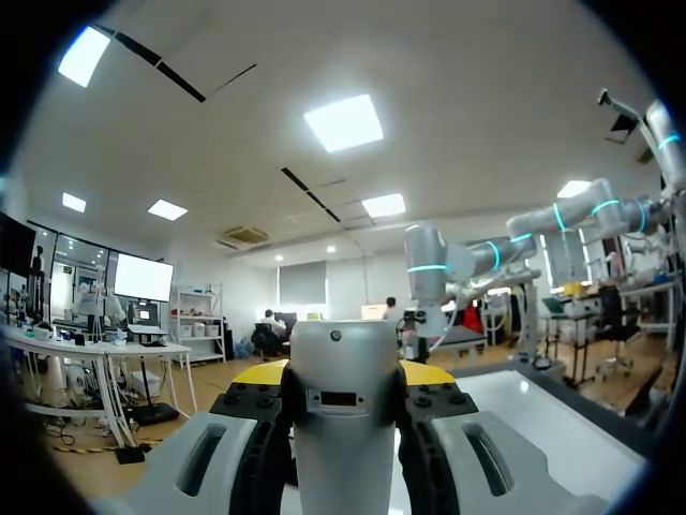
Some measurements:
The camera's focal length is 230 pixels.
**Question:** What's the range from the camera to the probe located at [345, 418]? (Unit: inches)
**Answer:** About 2.9 in.

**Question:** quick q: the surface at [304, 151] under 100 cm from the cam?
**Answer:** no

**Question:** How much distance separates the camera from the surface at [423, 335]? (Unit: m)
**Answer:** It's roughly 0.515 m from the lens.

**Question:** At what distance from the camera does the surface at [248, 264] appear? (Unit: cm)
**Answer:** Depth: 553.0 cm.

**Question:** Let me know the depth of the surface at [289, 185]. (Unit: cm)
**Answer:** 275.2 cm or so.

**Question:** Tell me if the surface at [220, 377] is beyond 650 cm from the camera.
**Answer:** no

